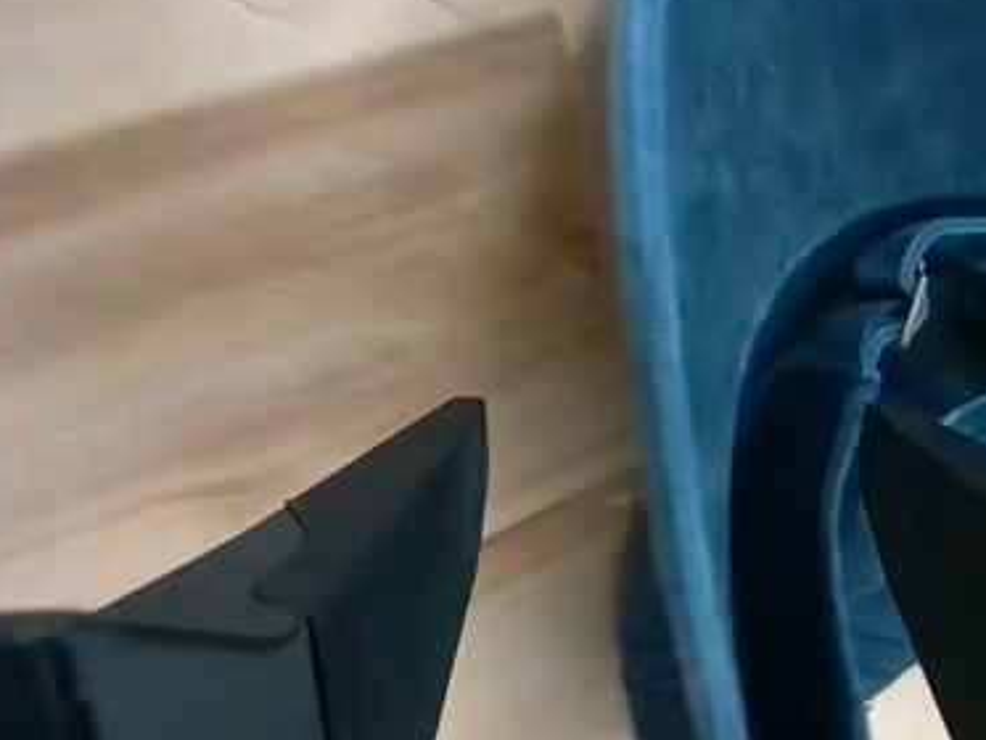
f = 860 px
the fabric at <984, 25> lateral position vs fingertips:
Right: 6.4 cm.
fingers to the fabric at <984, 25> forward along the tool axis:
8.2 cm.
